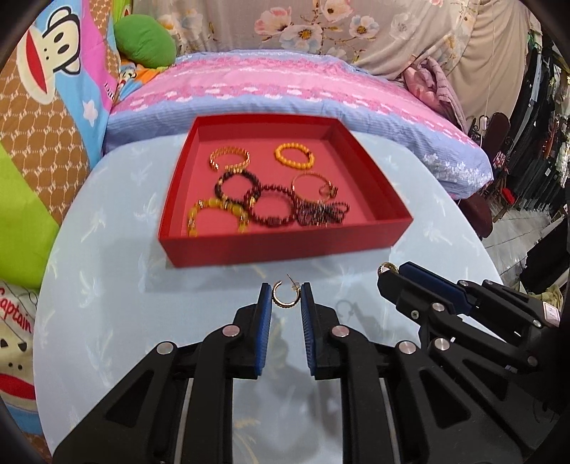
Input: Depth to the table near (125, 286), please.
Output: About 17.1 centimetres.
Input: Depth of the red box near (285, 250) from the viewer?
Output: 19.6 centimetres, roughly.
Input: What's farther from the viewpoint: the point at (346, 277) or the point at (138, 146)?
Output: The point at (138, 146) is further.
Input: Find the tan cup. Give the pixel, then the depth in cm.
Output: I can't spot any tan cup.
